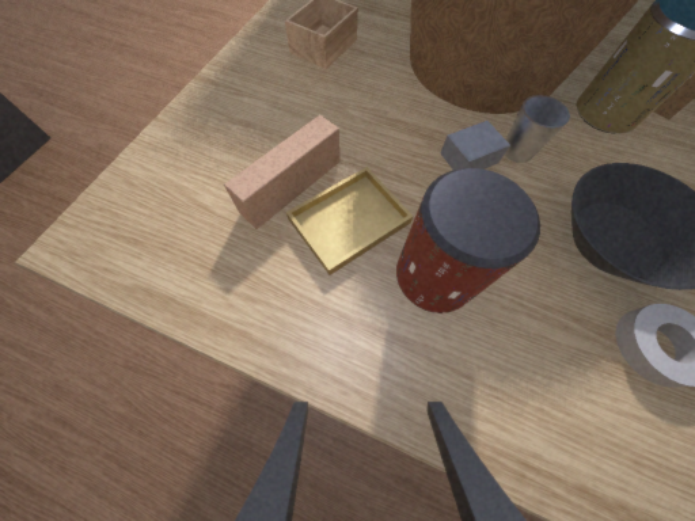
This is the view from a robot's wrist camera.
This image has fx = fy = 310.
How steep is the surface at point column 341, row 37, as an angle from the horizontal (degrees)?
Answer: 90
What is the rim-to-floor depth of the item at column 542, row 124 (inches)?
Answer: 2.0
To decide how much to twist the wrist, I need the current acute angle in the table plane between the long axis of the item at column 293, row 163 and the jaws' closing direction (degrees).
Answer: 47
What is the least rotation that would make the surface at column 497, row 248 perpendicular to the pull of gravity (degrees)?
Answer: 0
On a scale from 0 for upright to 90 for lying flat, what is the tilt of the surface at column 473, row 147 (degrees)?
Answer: 90
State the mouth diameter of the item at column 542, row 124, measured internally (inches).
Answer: 1.6
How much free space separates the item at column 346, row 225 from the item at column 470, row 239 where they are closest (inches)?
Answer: 0.8
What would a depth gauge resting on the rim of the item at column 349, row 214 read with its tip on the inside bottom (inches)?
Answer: 0.4
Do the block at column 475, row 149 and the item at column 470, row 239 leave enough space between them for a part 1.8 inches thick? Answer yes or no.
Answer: Yes.
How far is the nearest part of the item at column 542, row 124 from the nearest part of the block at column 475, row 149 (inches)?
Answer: 0.4
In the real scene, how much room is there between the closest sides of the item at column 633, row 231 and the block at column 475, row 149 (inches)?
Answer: 2.9
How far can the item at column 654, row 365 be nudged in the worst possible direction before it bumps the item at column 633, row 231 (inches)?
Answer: 0.6
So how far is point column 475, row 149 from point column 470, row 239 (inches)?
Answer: 7.1
